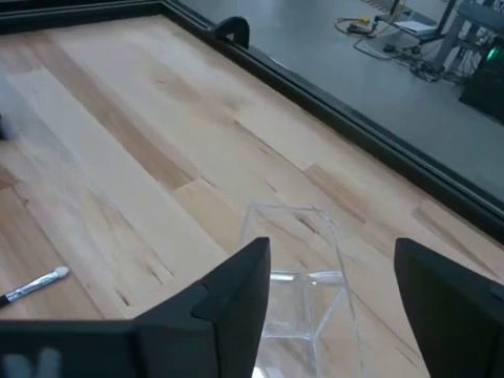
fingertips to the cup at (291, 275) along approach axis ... 15 centimeters
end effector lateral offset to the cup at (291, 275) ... Left 2 centimeters
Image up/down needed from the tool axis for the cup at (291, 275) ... Down
